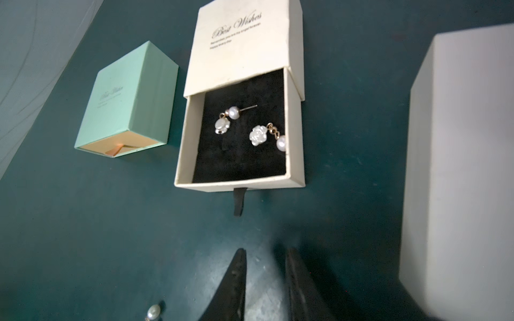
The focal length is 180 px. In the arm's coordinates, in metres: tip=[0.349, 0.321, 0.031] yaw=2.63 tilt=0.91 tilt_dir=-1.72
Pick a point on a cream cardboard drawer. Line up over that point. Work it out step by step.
Cream cardboard drawer: at (239, 185)
Going straight down, the gripper lands at: (272, 257)
Gap right in the image ≈ -0.008 m
Gap up in the image ≈ 0.037 m
Image right, in the arm's axes = (cos(yaw), sin(yaw)) = (cos(2.63), sin(2.63)) = (-0.872, 0.490)
Image up, in the arm's axes = (-sin(yaw), cos(yaw)) = (-0.490, -0.872)
Move = gap right × image right + gap up × image up = -0.008 × (-0.872, 0.490) + 0.037 × (-0.490, -0.872) = (-0.011, -0.036) m
Target = tip + move = (0.349, 0.321) + (-0.011, -0.036) = (0.338, 0.285) m
Distance to move = √((-0.011)² + (-0.036)²) = 0.038 m
Already lined up (within 0.02 m)? 0.038 ≥ 0.02, so no
